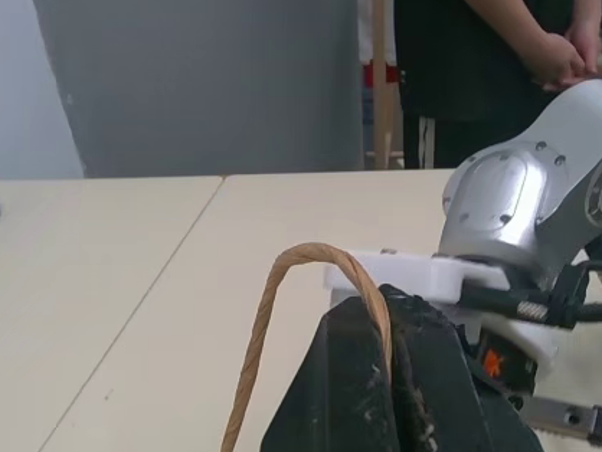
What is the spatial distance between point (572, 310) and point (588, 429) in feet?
0.30

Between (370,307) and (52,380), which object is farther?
(52,380)

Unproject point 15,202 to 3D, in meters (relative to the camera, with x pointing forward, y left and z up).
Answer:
(0.709, 0.344, 0.028)

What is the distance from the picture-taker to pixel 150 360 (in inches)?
16.30

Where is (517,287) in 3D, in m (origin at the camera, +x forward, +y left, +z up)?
(0.215, -0.084, -0.024)

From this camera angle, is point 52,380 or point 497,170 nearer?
point 497,170

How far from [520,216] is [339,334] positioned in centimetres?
17.3

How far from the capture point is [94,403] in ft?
1.25

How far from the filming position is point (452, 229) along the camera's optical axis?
24.2 cm

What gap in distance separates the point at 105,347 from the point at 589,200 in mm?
352

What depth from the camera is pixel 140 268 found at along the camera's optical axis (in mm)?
533

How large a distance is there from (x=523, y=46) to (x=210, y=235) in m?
0.61

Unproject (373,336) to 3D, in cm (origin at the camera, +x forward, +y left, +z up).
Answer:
(7.4, -1.0, -1.5)

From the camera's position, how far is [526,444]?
0.198ft

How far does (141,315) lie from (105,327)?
0.094ft

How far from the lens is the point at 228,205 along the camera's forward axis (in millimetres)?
637

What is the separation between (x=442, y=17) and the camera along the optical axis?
0.90 m

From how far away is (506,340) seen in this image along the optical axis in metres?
0.20

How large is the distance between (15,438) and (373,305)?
0.36 m

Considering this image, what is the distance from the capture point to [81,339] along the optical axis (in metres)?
0.45

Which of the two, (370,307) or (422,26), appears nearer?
(370,307)

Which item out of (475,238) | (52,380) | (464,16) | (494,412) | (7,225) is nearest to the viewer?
(494,412)

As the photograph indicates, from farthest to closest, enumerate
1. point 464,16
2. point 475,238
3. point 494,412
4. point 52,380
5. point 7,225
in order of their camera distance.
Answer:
point 464,16
point 7,225
point 52,380
point 475,238
point 494,412
